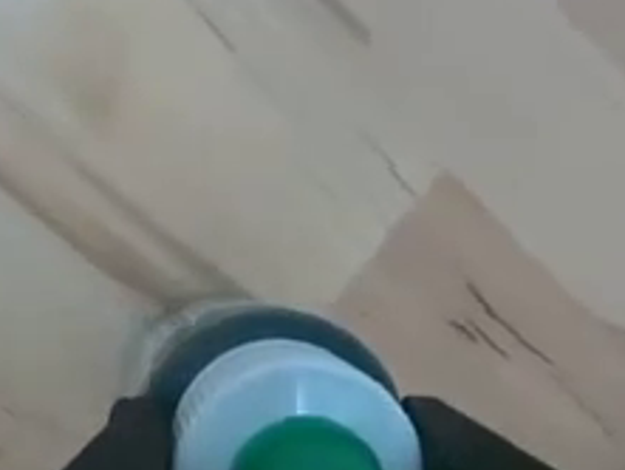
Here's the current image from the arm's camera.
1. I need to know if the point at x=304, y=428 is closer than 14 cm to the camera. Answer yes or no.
Yes
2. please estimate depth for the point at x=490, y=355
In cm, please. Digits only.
21.8
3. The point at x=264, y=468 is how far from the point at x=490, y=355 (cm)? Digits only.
13.8
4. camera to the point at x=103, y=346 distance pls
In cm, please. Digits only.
18.4
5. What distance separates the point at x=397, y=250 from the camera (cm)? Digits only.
20.7
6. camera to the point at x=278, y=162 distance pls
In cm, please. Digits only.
19.4
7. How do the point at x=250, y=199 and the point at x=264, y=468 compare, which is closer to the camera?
point at x=264, y=468
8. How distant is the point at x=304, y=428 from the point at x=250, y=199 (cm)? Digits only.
10.6
